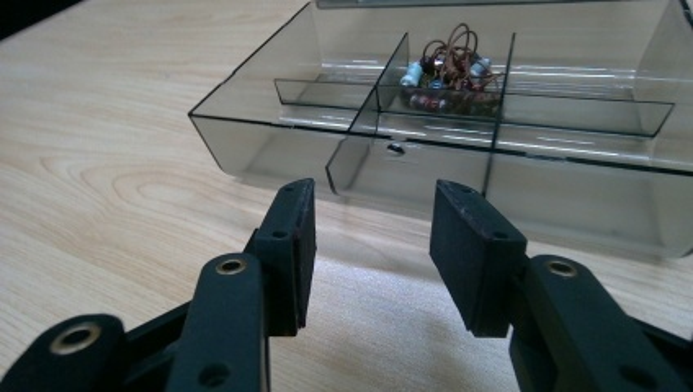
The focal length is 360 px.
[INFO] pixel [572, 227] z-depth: 0.123 m
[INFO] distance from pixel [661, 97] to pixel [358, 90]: 0.145 m
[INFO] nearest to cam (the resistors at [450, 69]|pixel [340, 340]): Pixel [340, 340]
